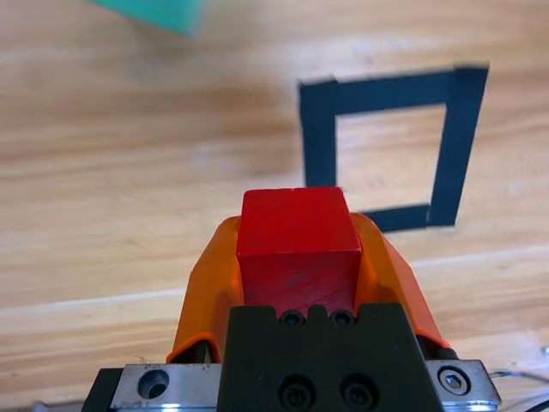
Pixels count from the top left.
What's the distance to the green cube located at column 153, row 13 from the camera position in centimetres? Tell me briefly.

Depth: 12 cm.

Estimate depth: the red cube located at column 296, row 245. Give it in centimetres. Tell me briefly.

Around 11 cm.

How far does the camera sit from point column 238, row 389 in centimetres? Tell me briefly.

Close to 6 cm.

Estimate, in the real 3D scene, the distance from the tape square located at column 385, row 144 to the red cube located at column 296, row 245. Give it in centimetres. Tell me briefly.

Around 11 cm.

What's the distance to point column 443, row 191 from the camera position in centimetres? Tell me briefly.

Looks like 21 cm.

Of the two, point column 123, row 340 and point column 117, row 198, which is closest to the camera? Tell me briefly.

Going with point column 117, row 198.

Kindly provide the distance between point column 123, row 340 and the green cube located at column 153, row 13. Give it in centimetres. Answer in a sentence.

I get 23 cm.

